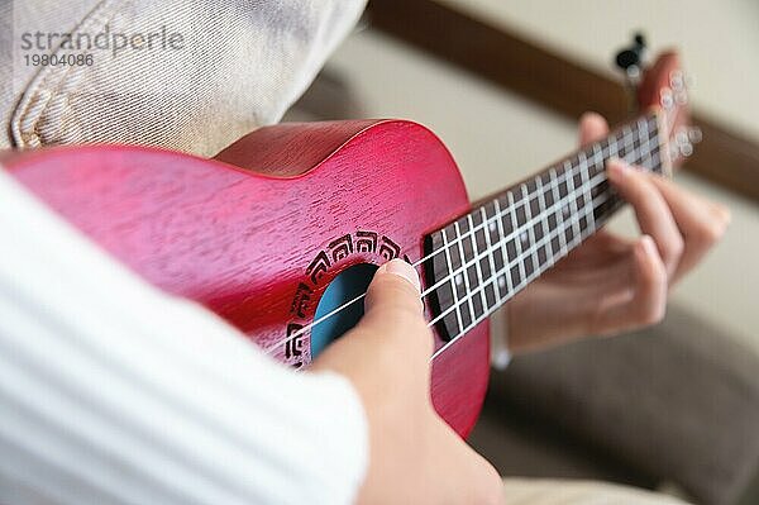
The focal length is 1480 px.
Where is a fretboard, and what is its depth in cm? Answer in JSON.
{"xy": [529, 227], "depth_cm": 76.2}
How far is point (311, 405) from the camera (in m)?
0.522
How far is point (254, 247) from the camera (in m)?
0.598
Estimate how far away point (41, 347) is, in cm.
49.1
